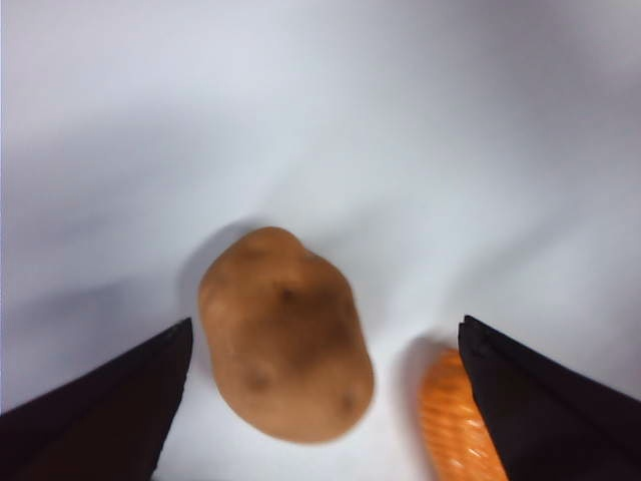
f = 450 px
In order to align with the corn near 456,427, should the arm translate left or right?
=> Right.
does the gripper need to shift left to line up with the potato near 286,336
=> Yep.
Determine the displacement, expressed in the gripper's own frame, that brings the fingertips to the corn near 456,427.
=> Right 54 mm, down 70 mm, forward 39 mm.
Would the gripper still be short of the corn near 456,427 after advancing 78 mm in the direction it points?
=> Nope.
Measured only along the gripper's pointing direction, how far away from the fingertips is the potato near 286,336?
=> About 29 mm.
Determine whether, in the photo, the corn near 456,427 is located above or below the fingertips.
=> Below.
